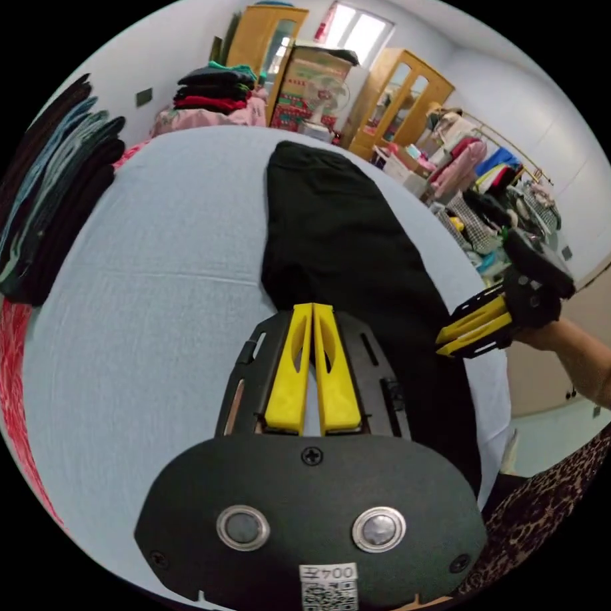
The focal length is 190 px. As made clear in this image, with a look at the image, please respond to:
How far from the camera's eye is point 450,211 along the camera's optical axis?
101.7cm

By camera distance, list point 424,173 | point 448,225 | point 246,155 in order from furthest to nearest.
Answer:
1. point 424,173
2. point 448,225
3. point 246,155

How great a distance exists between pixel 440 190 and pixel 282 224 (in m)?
2.054

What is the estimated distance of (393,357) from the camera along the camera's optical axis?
19.2 centimetres

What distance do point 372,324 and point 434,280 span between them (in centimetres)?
22.5

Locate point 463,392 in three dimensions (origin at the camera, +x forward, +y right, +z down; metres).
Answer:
(0.212, 0.246, 0.133)

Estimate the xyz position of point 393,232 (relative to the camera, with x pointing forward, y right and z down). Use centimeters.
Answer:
(29.4, 15.2, -12.8)

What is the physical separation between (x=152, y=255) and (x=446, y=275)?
1.726 ft

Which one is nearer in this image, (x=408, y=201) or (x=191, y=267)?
(x=191, y=267)

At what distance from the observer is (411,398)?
182 millimetres

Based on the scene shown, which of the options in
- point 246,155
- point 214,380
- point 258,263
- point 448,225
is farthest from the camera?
point 448,225

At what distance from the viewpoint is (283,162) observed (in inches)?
11.65

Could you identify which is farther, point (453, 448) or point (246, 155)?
point (246, 155)

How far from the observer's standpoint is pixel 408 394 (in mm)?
182

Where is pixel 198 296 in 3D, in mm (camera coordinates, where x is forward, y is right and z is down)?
(187, -116, -10)

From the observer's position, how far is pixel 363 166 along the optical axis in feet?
1.494

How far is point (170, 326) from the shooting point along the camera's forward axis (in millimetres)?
165

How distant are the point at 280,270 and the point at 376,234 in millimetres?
171

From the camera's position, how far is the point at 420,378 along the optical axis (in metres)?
0.194

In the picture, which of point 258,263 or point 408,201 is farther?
point 408,201

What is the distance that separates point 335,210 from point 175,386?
1.016 ft

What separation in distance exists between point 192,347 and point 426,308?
11.62 inches

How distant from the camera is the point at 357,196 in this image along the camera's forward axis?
1.002ft
